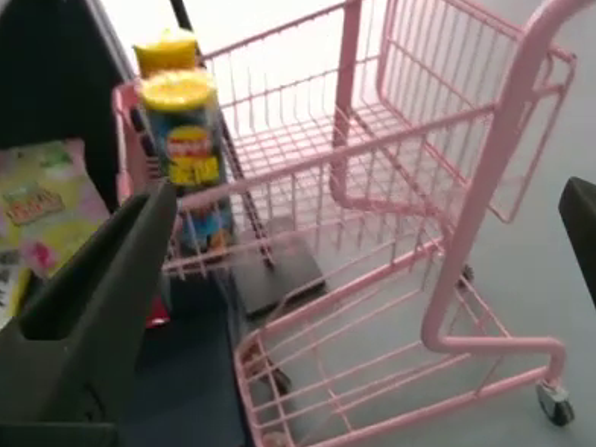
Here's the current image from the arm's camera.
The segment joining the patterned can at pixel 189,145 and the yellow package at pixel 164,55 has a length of 0.13 meters.
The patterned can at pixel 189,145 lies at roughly 0.47 meters from the camera.
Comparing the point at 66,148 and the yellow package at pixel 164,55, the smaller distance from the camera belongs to the yellow package at pixel 164,55.
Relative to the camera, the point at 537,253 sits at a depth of 1.27 meters.
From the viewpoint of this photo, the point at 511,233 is 1.32 meters away.
